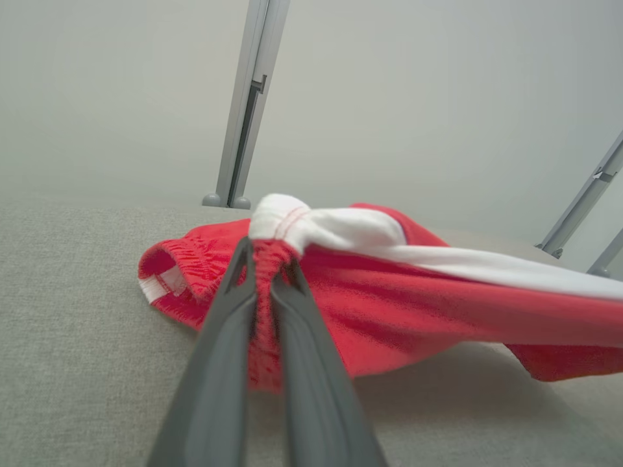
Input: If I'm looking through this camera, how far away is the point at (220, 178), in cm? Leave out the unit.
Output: 66.3
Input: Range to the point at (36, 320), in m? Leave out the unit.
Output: 0.176
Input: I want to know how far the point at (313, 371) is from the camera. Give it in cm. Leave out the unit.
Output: 6.2
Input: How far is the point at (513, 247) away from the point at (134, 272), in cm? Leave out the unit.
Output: 59.6
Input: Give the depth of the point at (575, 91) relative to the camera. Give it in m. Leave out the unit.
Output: 0.839
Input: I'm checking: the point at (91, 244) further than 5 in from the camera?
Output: yes
